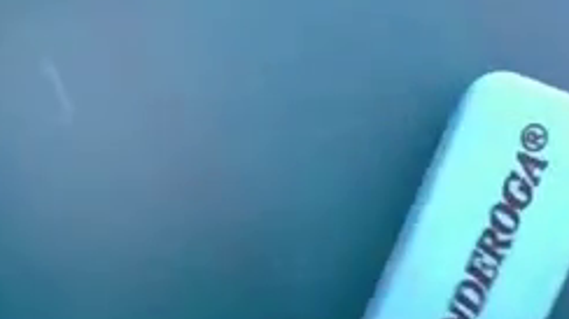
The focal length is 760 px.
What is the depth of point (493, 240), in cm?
10.0
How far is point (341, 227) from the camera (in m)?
0.111
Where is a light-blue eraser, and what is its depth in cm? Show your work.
Position in the image: (528, 159)
Edges: (396, 246), (547, 313)
Span in pixels = √((547 - 396)² + (313 - 246)²) = 165 px
True span ≈ 2.2 cm
Depth = focal length × true span / span in pixels = 760 × 2.2 / 165 = 10.1 cm
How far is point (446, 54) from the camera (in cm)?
11.0
